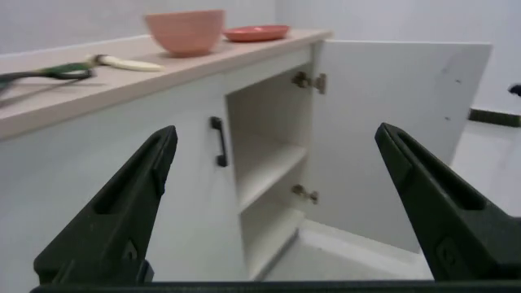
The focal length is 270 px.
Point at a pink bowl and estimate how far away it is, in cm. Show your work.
Position in the image: (185, 32)
Opposite edges: (153, 36), (221, 31)
Span in pixels = √((221 − 153)² + (36 − 31)²) = 68 px
Actual span ≈ 12.5 cm
Distance = focal length × actual span / span in pixels = 270 × 12.5 / 68 = 49.6 cm
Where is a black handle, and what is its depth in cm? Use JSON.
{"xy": [216, 121], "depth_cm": 50.1}
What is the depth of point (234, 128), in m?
1.022
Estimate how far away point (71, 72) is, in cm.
35.0
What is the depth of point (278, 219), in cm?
102.4
